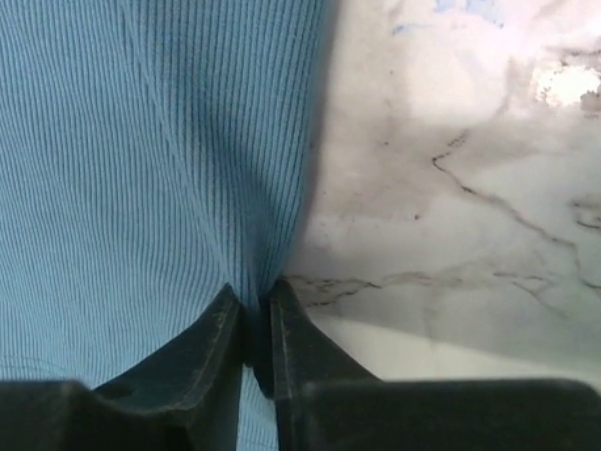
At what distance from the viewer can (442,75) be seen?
107mm

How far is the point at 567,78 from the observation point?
0.332 feet

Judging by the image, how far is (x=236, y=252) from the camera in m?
0.140

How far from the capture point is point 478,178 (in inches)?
4.58

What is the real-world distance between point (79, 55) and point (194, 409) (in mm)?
98

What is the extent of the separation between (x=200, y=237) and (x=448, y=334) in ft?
0.243

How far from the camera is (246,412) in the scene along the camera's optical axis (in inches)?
7.00

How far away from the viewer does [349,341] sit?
15.3 cm

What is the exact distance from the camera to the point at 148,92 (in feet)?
0.413

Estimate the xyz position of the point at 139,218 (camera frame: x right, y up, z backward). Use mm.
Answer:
(-47, 2, -149)

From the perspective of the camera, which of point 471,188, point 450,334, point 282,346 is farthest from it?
point 450,334

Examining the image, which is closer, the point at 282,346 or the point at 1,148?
the point at 282,346

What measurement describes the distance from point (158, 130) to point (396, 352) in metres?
0.091

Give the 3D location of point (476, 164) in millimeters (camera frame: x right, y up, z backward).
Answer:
(39, 13, -115)

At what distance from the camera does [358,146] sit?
0.120 meters

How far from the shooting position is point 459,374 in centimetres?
14.9

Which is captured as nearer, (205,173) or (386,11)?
(386,11)

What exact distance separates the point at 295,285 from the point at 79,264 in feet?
0.245

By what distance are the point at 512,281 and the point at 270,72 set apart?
3.02 inches

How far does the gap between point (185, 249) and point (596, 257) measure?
0.106m

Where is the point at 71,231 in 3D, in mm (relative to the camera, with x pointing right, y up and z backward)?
(-73, -2, -161)

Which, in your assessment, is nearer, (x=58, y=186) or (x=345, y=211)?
(x=345, y=211)

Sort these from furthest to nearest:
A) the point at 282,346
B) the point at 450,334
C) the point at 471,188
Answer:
the point at 450,334, the point at 471,188, the point at 282,346
